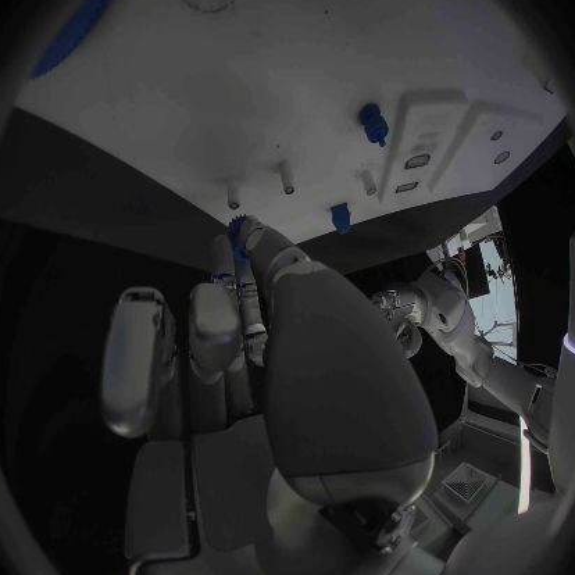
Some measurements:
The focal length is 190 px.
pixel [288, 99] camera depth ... 8.2 cm
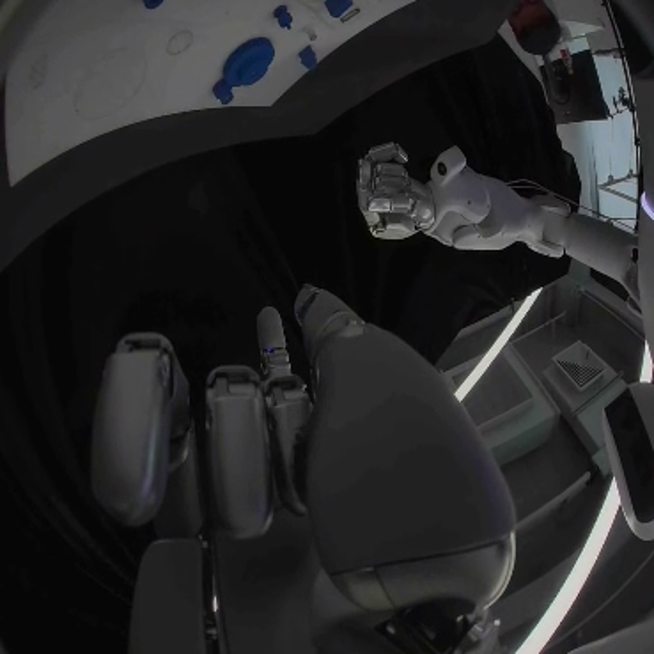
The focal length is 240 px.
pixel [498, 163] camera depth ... 93.8 cm
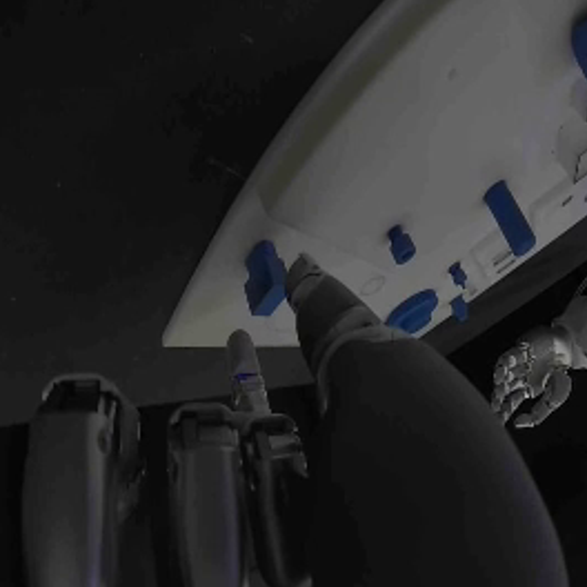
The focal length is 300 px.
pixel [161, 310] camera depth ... 17.0 cm
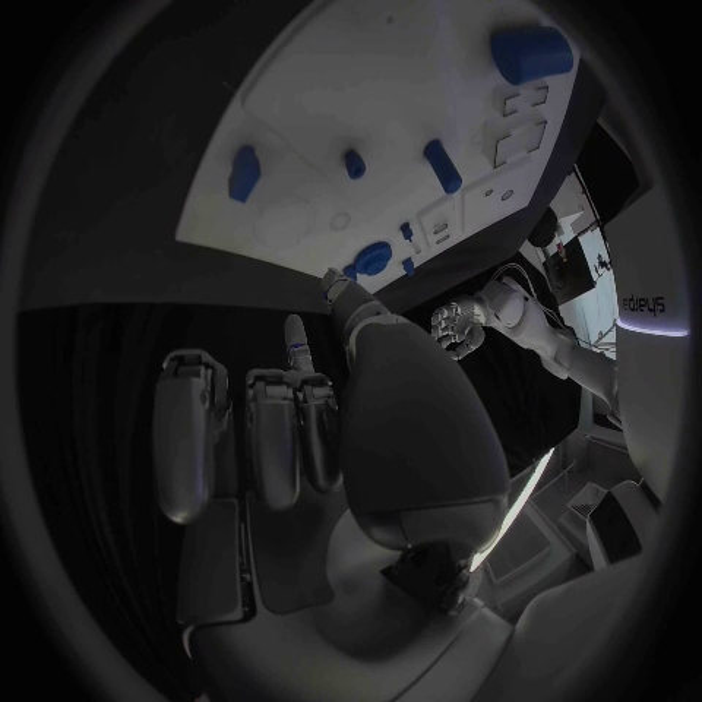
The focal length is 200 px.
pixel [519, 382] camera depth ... 99.3 cm
